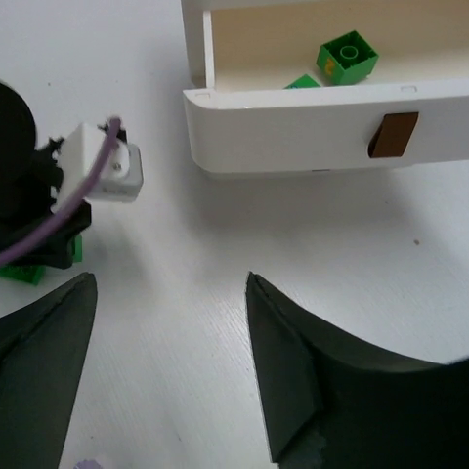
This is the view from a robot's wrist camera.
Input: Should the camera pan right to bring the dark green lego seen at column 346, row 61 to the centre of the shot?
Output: Yes
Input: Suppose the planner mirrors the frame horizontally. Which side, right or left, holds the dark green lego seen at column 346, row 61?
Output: Left
